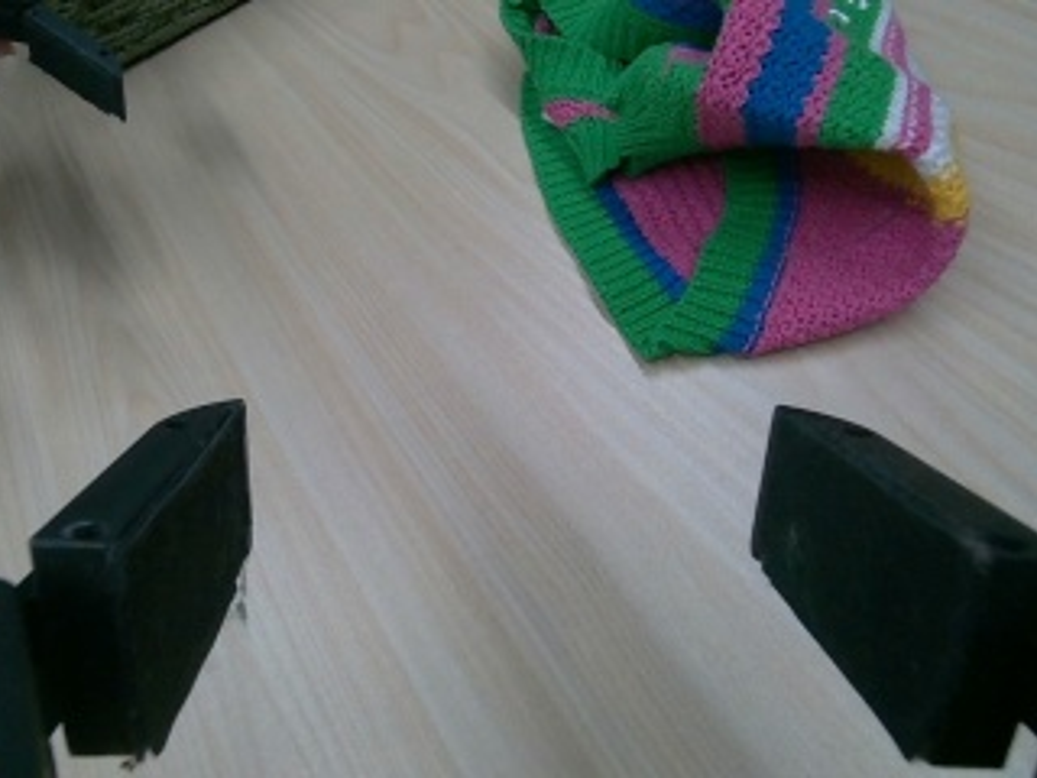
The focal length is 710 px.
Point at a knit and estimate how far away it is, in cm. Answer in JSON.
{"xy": [737, 121], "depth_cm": 18.8}
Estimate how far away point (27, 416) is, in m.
0.26
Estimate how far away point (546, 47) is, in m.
0.25
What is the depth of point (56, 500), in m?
0.24
